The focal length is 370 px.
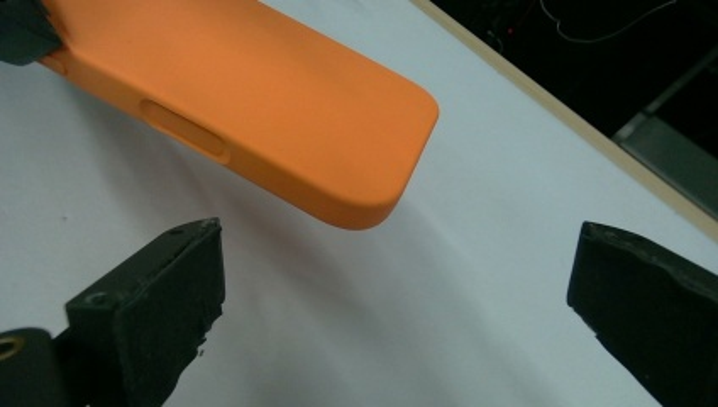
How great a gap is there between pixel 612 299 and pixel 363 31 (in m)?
0.313

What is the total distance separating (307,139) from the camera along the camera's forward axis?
0.302 ft

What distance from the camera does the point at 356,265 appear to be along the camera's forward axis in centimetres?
17.6

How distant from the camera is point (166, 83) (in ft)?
0.291

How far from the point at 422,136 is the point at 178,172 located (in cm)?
12.6

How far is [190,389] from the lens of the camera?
0.410 ft

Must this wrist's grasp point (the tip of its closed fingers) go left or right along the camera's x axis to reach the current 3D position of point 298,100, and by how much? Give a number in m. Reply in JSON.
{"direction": "left", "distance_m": 0.025}

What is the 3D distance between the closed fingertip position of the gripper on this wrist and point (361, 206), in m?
0.027

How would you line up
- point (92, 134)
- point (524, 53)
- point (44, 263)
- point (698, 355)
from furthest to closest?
point (524, 53) > point (92, 134) > point (44, 263) > point (698, 355)

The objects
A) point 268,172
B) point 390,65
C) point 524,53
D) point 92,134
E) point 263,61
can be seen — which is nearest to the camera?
point 268,172

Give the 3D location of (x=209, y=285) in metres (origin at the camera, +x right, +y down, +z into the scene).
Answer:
(-0.029, 0.016, 0.071)

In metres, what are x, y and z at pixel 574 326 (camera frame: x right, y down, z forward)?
(0.114, 0.065, 0.194)

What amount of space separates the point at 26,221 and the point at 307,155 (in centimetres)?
13.0

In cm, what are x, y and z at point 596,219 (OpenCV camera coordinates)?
(17.0, 1.2, 26.2)

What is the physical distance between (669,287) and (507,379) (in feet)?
0.383

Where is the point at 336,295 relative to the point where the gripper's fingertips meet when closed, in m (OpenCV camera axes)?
(-0.019, 0.034, 0.051)

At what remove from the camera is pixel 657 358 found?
0.069m

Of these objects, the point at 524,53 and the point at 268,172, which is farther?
the point at 524,53

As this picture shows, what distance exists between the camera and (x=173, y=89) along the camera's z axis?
3.48 inches

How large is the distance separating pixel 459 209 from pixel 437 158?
4.2cm

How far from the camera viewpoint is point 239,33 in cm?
11.3

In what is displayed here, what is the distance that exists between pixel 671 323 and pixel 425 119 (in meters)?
0.078

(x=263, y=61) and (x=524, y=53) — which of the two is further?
(x=524, y=53)

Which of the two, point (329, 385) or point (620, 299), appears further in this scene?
point (329, 385)

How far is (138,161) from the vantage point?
6.87 inches

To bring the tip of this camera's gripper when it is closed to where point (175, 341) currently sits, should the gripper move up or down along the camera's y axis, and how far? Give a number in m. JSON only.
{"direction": "down", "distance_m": 0.017}

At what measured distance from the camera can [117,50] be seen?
90mm
